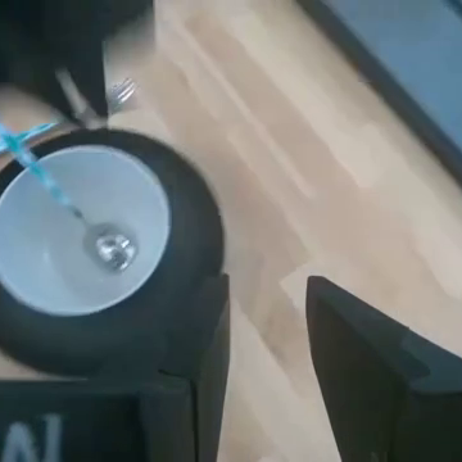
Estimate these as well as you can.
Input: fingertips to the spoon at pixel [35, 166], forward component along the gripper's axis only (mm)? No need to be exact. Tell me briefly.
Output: About 269 mm, forward only.
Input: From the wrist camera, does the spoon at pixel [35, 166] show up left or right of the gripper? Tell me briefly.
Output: Hmm, left.
